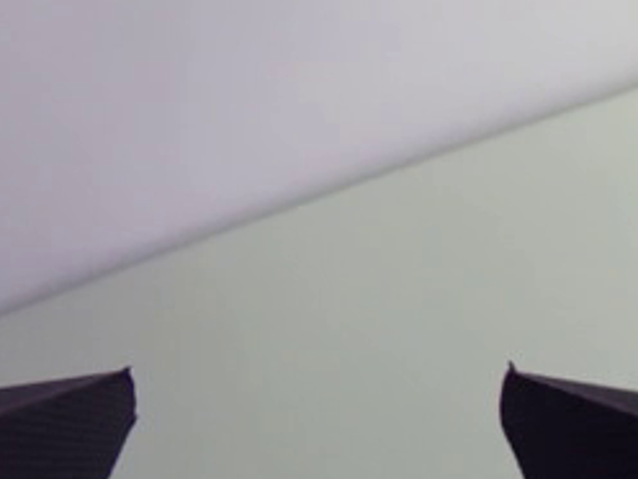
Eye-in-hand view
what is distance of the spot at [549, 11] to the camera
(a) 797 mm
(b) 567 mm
b
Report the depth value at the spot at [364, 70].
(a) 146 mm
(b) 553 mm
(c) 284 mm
b
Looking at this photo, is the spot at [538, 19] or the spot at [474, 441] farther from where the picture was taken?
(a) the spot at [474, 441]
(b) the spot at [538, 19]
b
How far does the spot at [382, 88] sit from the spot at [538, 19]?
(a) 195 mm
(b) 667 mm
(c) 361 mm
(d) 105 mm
a
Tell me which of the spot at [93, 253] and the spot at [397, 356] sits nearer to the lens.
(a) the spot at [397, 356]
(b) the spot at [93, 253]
a
